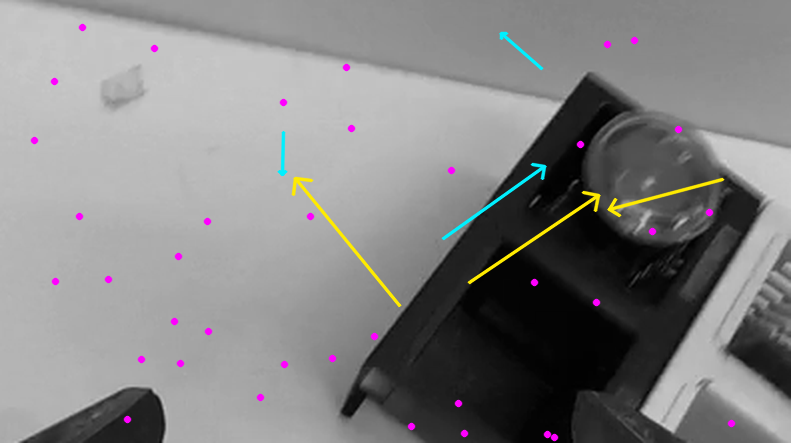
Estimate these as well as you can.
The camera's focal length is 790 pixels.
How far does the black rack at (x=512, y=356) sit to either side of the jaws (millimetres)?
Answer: 73 to the right
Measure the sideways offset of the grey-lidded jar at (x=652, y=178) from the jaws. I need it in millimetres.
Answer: 117 to the right
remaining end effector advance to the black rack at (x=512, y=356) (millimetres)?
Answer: 190
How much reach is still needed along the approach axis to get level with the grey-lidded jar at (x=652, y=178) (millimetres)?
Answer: 181
